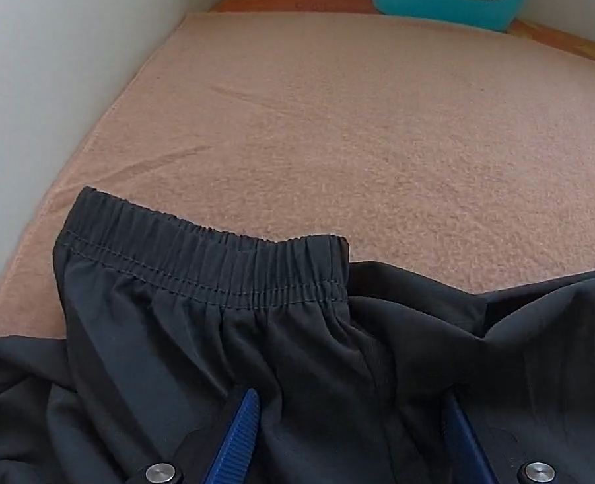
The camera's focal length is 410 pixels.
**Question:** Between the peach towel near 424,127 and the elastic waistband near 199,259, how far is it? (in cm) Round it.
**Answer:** I'd say 14 cm.

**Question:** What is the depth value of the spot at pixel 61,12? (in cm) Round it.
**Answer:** 18 cm or so.

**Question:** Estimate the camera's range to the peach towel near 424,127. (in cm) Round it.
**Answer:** It's roughly 20 cm from the lens.

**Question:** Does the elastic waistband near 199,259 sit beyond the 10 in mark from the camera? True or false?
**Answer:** false

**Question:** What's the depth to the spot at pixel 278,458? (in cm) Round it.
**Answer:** Roughly 10 cm.

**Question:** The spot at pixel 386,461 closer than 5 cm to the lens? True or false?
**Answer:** false

